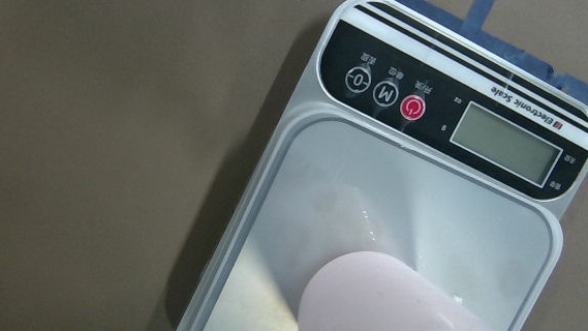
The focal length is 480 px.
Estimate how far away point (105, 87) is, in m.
0.23
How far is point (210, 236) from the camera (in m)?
0.24
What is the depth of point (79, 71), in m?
0.23
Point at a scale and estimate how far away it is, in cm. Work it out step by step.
Location: (416, 149)
Edge pixels: (255, 170), (531, 307)
Apparent size = √((531 - 255)² + (307 - 170)²) = 308 px
Physical size ≈ 15.1 cm
Depth = focal length × physical size / apparent size = 480 × 15.1 / 308 = 23.5 cm
